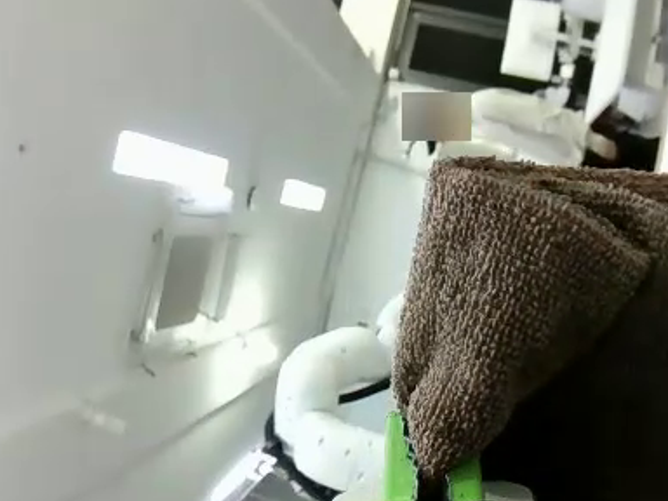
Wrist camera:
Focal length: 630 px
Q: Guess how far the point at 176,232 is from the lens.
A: Estimated at 10 feet.
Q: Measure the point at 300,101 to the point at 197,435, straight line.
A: Around 8 feet, point to point.
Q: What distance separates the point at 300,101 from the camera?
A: Depth: 14 feet.
